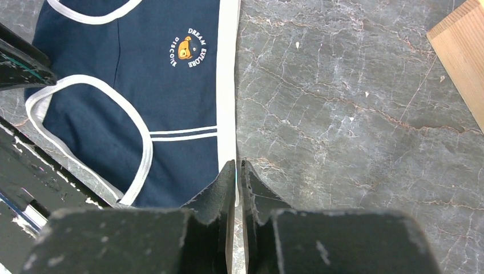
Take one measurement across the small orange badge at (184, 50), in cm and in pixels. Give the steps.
True size: about 1.8 cm
Opposite edges: (184, 41), (185, 59)
Size in the image = sqrt((185 - 184)^2 + (59 - 41)^2) = 18 px
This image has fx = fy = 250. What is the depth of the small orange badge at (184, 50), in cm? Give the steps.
Depth = focal length * true size / size in the image = 250 * 1.8 / 18 = 25.0 cm
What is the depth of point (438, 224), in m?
0.192
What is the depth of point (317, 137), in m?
0.211
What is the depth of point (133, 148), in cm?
23.8
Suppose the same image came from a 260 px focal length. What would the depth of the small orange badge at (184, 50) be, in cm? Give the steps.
Depth = focal length * true size / size in the image = 260 * 1.8 / 18 = 26.0 cm
